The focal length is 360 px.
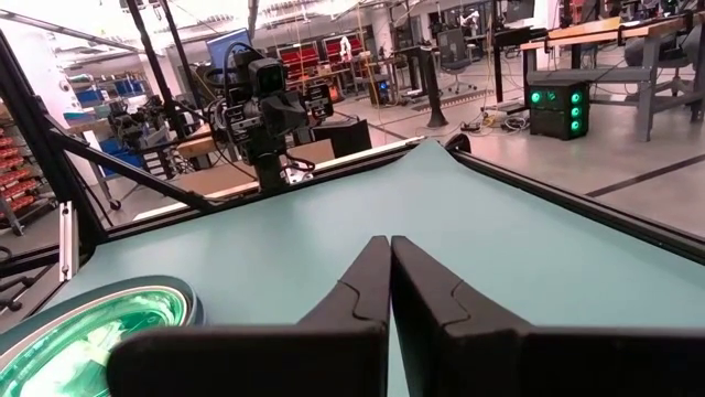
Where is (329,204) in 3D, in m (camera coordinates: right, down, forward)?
(-0.041, 0.010, 0.649)

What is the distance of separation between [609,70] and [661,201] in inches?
72.20

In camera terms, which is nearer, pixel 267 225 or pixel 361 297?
pixel 361 297

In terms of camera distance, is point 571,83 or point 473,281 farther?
point 571,83

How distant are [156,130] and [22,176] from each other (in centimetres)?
244.2

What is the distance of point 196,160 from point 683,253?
2349 millimetres

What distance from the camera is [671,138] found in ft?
10.16

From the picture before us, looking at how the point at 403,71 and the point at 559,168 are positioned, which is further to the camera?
the point at 403,71

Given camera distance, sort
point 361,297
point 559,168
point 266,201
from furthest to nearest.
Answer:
1. point 559,168
2. point 266,201
3. point 361,297

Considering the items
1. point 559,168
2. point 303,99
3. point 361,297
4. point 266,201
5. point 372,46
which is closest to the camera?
point 361,297

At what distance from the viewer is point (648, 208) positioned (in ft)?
7.17

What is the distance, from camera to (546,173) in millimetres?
2954

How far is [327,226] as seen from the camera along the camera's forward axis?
0.57 meters

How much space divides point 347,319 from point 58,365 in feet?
1.44

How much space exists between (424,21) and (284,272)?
16.350ft

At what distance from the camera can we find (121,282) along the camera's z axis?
0.43m

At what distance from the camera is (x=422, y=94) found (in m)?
5.13

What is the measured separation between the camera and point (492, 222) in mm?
474

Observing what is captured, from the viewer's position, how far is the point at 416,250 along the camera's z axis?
0.301 feet

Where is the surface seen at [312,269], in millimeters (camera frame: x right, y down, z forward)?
(-51, 90, 457)

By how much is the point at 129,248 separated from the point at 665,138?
4071 mm

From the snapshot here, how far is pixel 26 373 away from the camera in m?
0.34

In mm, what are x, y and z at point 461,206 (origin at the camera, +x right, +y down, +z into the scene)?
(162, 12, 534)
